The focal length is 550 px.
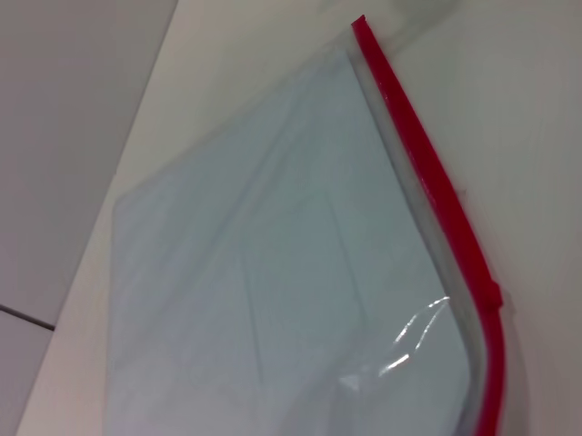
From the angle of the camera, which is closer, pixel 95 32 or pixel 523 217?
pixel 523 217

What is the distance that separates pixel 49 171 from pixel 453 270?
0.29 m

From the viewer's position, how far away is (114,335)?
0.35 metres

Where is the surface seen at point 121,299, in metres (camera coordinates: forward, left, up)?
(0.364, 0.107, -0.052)

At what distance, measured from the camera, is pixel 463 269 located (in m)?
0.22

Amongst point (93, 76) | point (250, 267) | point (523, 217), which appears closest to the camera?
point (523, 217)

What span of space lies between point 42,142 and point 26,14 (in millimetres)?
86

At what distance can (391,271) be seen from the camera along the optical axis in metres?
0.24

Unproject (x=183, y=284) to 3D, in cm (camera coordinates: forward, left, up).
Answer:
(33.0, 6.1, -3.8)

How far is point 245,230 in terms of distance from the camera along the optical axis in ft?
1.04

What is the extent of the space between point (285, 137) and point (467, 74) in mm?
110

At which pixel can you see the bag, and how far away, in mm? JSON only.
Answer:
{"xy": [274, 272], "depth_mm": 287}

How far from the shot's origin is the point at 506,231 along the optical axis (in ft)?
0.72

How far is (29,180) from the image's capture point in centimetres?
37.8

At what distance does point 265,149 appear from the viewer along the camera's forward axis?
33.8 cm

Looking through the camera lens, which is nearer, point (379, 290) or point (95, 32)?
point (379, 290)

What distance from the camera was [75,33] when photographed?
408 mm

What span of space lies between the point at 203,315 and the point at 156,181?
0.13 meters

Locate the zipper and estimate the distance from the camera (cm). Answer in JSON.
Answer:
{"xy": [427, 173], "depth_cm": 25.3}
